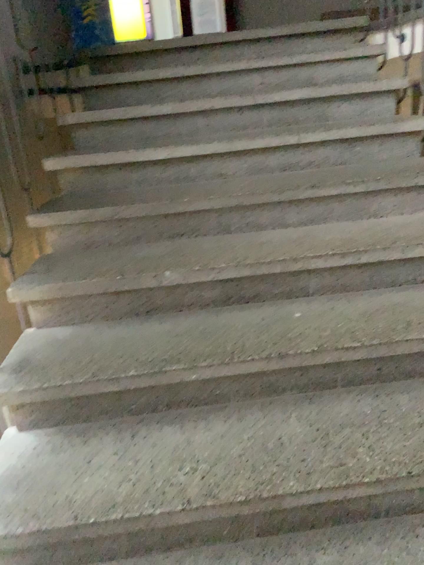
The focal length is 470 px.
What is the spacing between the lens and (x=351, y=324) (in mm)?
1371

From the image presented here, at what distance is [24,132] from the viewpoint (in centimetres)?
261

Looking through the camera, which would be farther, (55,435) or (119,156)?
(119,156)

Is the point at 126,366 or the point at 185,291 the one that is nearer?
the point at 126,366

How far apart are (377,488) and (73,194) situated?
5.10ft

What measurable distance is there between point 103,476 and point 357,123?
5.70 ft

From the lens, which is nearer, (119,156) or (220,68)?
(119,156)

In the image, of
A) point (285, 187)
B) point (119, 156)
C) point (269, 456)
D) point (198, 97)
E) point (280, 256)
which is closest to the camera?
point (269, 456)

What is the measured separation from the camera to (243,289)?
5.05ft

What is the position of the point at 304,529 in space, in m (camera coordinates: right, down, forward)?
(0.22, 0.60, 1.11)

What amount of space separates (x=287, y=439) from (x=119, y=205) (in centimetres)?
106

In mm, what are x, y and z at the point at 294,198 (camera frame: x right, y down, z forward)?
(307, -288, 1746)

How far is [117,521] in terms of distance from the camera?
1033 millimetres

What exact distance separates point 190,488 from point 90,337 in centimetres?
59

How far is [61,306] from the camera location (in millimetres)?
1521

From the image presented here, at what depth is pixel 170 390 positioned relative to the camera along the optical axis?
1303mm

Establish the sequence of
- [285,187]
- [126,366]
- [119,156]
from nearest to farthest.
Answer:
[126,366], [285,187], [119,156]

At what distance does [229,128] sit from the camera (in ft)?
6.89

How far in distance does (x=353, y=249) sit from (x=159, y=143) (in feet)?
3.37

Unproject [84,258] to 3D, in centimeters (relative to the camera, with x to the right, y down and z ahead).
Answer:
(-45, -6, 167)

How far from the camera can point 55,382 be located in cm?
125

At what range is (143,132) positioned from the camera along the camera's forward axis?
217 centimetres

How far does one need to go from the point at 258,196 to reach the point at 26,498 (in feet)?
3.97
